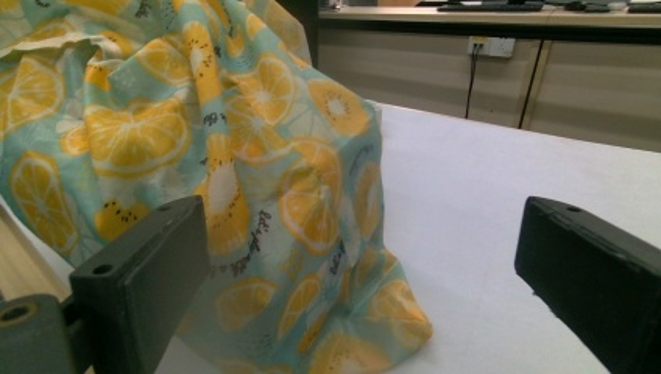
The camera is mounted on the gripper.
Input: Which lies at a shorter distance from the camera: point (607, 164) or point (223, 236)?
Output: Point (223, 236).
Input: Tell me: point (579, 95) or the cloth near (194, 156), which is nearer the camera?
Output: The cloth near (194, 156).
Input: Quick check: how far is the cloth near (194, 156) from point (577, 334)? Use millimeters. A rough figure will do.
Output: 152 millimeters.
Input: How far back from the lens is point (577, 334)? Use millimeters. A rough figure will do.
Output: 75 millimeters.
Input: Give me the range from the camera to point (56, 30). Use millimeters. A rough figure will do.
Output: 188 millimeters.
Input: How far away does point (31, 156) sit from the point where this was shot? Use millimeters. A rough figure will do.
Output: 154 millimeters.
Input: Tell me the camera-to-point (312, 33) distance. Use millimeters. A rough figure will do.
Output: 1463 millimeters.
